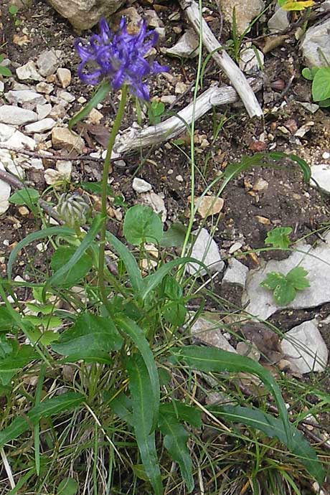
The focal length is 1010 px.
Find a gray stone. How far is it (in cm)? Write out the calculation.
Pixel: (305, 348)
Endpoints: (296, 326), (316, 371)
Size in the image = sqrt((316 - 296)^2 + (371 - 326)^2) = 49 px
True size ≈ 4.3 cm
Depth = focal length * true size / size in the image = 1010 * 4.3 / 49 = 88.6 cm
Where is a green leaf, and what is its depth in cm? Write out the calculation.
Pixel: (234, 366)
Endpoints: (173, 349), (287, 412)
Size in the image = sqrt((287 - 173)^2 + (412 - 349)^2) = 130 px
True size ≈ 9.2 cm
Depth = focal length * true size / size in the image = 1010 * 9.2 / 130 = 71.5 cm
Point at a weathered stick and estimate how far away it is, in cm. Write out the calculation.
Pixel: (178, 120)
Endpoints: (115, 151), (260, 80)
Size in the image = sqrt((260 - 115)^2 + (151 - 80)^2) = 161 px
True size ≈ 15.8 cm
Depth = focal length * true size / size in the image = 1010 * 15.8 / 161 = 99.1 cm
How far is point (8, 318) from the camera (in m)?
0.721
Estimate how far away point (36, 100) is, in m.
1.021
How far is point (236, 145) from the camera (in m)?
1.029
